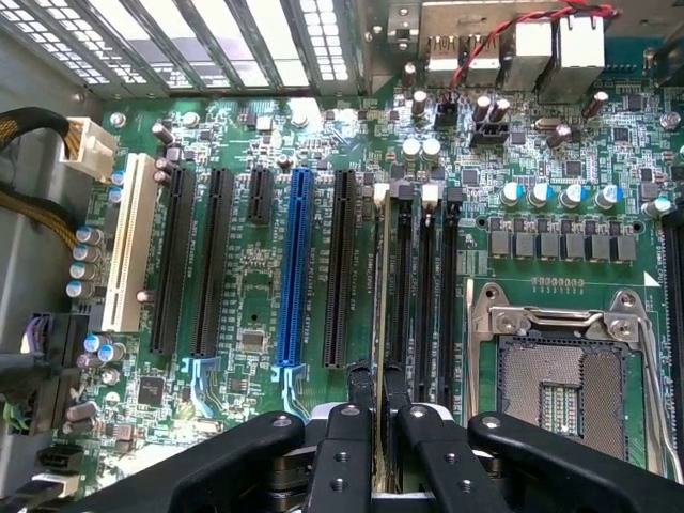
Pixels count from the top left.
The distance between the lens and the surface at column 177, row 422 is 19 cm.
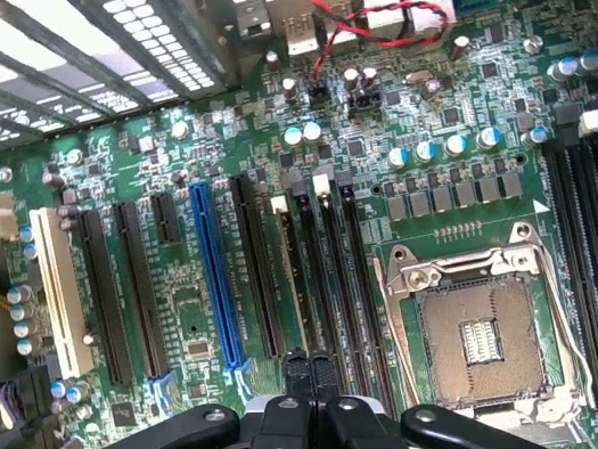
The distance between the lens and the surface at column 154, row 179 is 23 cm.
